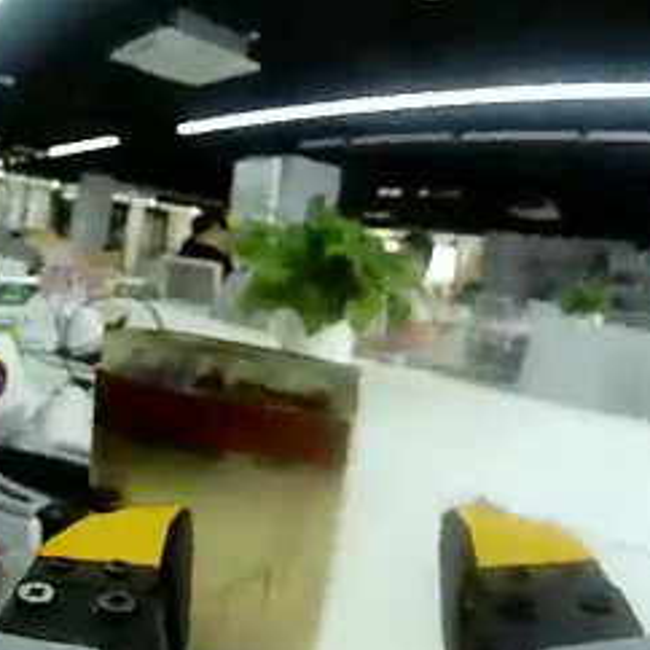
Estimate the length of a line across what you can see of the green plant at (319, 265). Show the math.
Real size ~ 28.2 cm
Edges: (252, 269), (407, 260)
Apparent size = sqrt((407 - 252)**2 + (269 - 260)**2) = 155 px
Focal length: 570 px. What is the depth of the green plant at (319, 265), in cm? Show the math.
Distance from the camera = focal length * real size / apparent size = 570 * 28.2 / 155 = 103.7 cm
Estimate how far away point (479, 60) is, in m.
4.04
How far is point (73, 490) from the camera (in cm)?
29.1
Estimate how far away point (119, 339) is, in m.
0.26
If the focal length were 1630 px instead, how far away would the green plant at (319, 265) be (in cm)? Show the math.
Distance from the camera = focal length * real size / apparent size = 1630 * 28.2 / 155 = 296.6 cm
